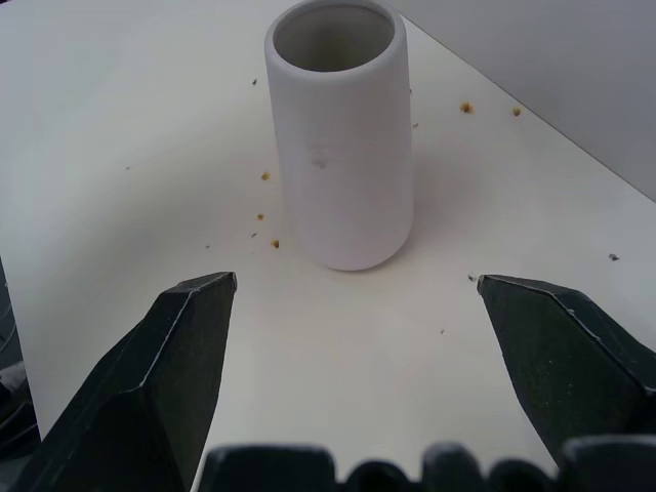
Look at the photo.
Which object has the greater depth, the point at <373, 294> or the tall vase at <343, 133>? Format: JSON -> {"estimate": "point at <373, 294>"}
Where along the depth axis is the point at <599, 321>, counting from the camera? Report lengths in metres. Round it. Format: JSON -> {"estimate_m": 0.07}
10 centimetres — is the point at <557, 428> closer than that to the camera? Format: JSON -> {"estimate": true}
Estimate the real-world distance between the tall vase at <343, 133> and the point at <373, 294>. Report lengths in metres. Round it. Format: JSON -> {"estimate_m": 0.12}
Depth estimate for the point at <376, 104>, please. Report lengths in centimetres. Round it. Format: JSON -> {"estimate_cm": 17}
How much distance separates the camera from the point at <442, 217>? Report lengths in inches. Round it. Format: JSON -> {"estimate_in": 11}
